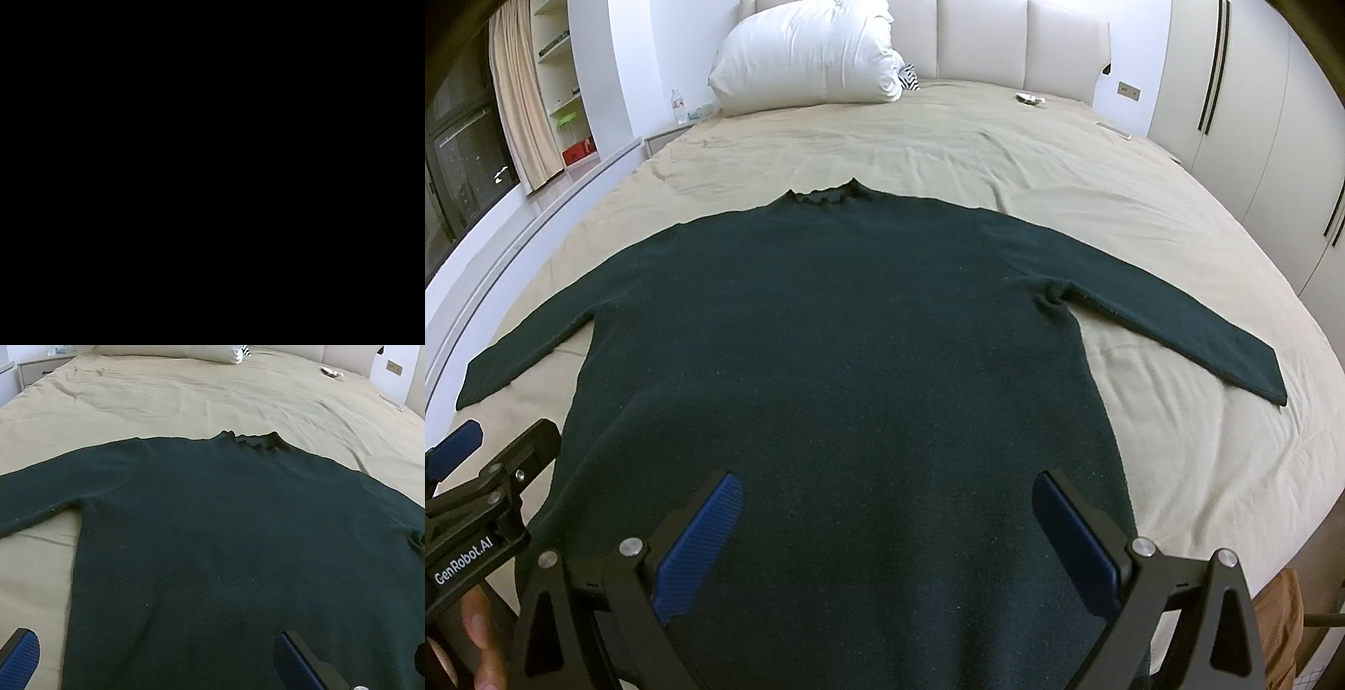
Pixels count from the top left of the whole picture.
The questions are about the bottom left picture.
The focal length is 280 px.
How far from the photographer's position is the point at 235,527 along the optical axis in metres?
0.332

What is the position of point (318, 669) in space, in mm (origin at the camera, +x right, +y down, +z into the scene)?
(37, 48, 80)

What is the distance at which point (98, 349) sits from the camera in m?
1.029

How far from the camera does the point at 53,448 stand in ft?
1.405

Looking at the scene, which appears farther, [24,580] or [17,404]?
[17,404]

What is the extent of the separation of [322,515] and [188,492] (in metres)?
0.187

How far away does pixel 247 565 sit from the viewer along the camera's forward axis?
29.4cm

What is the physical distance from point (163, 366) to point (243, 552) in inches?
33.51

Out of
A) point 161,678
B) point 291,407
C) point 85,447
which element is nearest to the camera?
point 161,678

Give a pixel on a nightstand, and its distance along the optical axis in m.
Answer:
(40,369), 1.331 m

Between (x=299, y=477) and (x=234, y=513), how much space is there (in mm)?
160

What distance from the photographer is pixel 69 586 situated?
24.6cm

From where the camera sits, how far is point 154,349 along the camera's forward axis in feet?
3.283

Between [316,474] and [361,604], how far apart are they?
0.250m

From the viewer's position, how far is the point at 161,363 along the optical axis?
94.2cm

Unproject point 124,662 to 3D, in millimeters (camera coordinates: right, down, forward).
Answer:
(-66, 113, 195)

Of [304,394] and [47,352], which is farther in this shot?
[47,352]

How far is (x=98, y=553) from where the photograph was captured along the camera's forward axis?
0.276m

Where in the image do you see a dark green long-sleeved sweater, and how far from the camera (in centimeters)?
(234, 549), 30.8 centimeters
